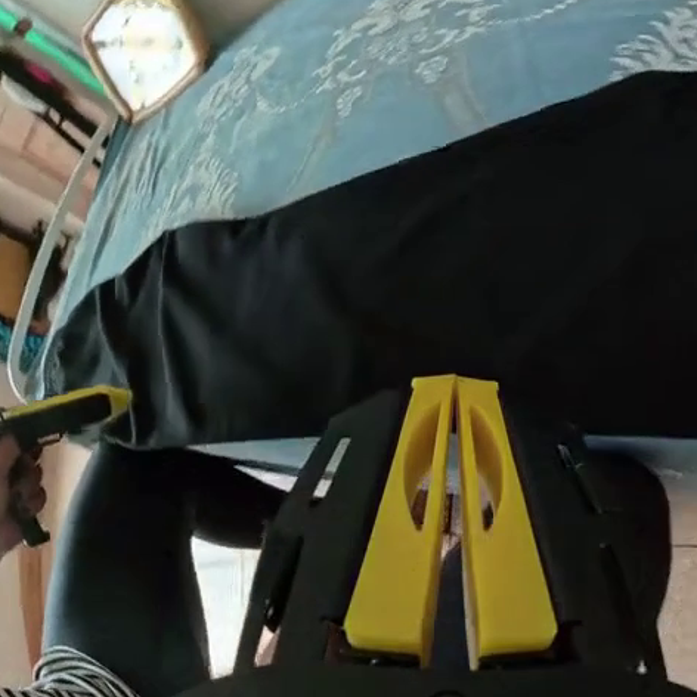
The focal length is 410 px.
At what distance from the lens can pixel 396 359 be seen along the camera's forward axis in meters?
0.356

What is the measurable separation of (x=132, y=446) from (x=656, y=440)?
62.9 centimetres

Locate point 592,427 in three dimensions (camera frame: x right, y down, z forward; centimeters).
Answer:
(16.4, 5.2, 24.3)

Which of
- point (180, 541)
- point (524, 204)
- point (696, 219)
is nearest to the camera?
point (696, 219)

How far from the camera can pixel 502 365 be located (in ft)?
0.972

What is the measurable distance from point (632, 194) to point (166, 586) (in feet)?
2.330

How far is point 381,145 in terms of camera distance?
477mm

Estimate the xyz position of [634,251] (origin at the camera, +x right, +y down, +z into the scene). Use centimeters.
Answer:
(20.9, -8.0, 25.8)

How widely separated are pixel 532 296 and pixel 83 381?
821 millimetres

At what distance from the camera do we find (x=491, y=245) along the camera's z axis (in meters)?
0.337

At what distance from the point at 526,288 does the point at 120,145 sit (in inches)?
60.08

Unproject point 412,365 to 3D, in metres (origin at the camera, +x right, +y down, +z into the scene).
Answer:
(0.053, 0.014, 0.345)

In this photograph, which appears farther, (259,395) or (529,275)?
(259,395)

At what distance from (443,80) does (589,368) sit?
415mm

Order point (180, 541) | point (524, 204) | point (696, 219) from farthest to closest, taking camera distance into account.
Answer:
point (180, 541) > point (524, 204) > point (696, 219)

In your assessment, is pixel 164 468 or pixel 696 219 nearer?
pixel 696 219

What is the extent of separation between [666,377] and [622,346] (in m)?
0.039

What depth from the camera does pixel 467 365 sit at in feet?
1.034

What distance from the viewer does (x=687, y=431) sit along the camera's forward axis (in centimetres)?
20.8

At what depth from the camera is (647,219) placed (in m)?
0.257

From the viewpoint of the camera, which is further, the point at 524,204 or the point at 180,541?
the point at 180,541

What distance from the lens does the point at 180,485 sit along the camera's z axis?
643 mm

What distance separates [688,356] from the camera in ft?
0.708
